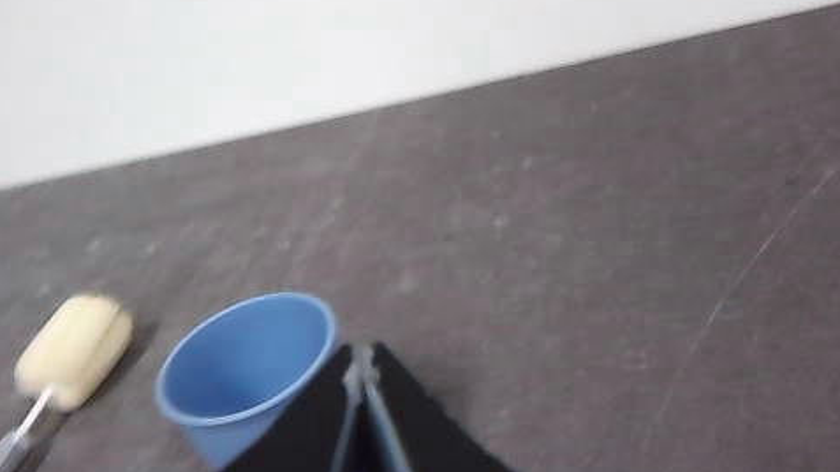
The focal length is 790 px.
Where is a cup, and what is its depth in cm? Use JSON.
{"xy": [245, 365], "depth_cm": 38.7}
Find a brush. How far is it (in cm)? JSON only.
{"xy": [51, 388], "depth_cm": 53.0}
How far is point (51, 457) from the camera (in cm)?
50.6
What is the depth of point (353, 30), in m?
0.790
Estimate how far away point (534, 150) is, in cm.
64.1
